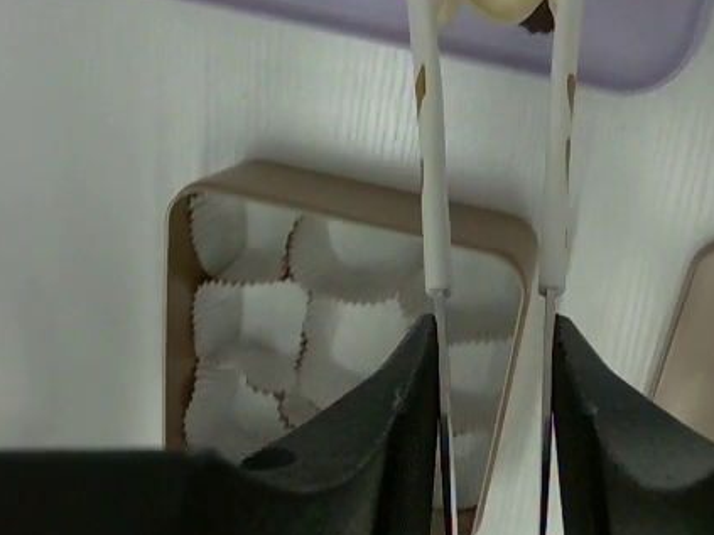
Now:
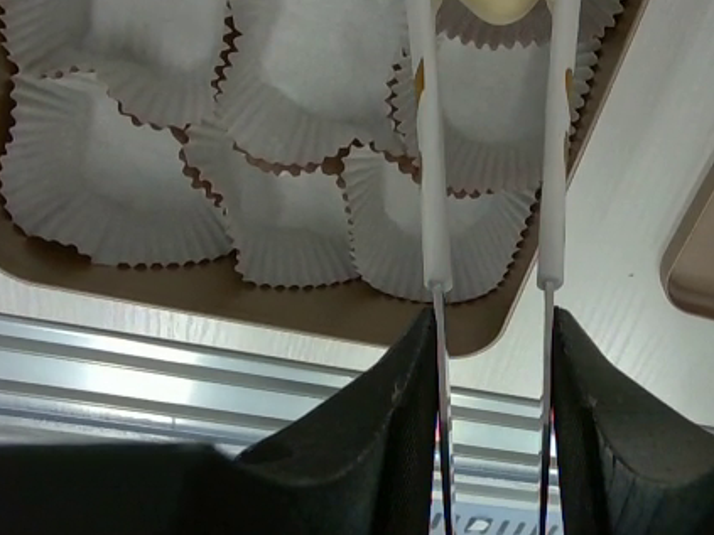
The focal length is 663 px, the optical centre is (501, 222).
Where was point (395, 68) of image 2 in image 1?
hidden
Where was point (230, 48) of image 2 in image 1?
[303, 349]
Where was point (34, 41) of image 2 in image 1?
[209, 345]
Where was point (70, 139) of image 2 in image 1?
[224, 395]
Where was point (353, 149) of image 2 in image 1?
hidden
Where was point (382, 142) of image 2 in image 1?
hidden
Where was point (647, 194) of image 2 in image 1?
hidden
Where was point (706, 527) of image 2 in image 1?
on the gripper
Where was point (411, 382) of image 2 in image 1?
on the gripper
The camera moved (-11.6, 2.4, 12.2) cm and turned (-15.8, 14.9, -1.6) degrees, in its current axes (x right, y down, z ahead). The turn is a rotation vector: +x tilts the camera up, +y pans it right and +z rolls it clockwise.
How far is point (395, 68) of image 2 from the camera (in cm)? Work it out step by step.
Match in image 1: hidden, so can't triangulate
Estimated depth ≈ 22.4 cm
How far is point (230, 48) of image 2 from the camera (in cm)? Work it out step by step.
Match in image 1: (303, 349)
Lens distortion: small
With the camera's turn undone = (303, 349) rotated by (15.8, -14.9, 1.6) degrees = (97, 159)
Shift in x = 97 − 230 = -133 px
Pixels from centre = 97 − 501 = -404 px
Depth = (focal length × move right − pixels from centre × move ahead) / shift = (663 × (-11.6) − (-404) × 12.2) / (-133) = (-7690.8 − (-4928.8)) / (-133) = -2762 / (-133) = 20.8 cm
